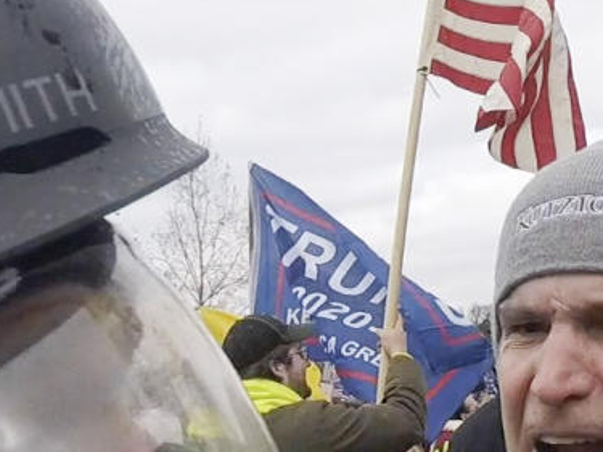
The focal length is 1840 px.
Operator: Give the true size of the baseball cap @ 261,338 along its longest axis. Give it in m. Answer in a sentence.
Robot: The actual length of the baseball cap @ 261,338 is close to 0.25 m.
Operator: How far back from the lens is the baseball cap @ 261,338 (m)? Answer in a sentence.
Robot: The z-distance from the camera to the baseball cap @ 261,338 is 4.94 m.
